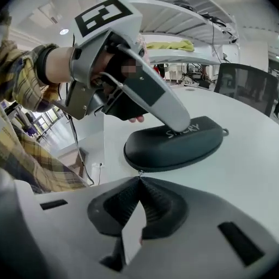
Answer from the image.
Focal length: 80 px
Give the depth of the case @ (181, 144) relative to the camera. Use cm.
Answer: Around 11.0 centimetres.
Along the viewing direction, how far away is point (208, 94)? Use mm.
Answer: 311 millimetres from the camera.
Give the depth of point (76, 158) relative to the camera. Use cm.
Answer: 109.8 centimetres, roughly.
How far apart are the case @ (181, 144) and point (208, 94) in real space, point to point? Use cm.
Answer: They're about 42.5 centimetres apart.
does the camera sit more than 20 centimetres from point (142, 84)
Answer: No
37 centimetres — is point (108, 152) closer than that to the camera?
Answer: Yes
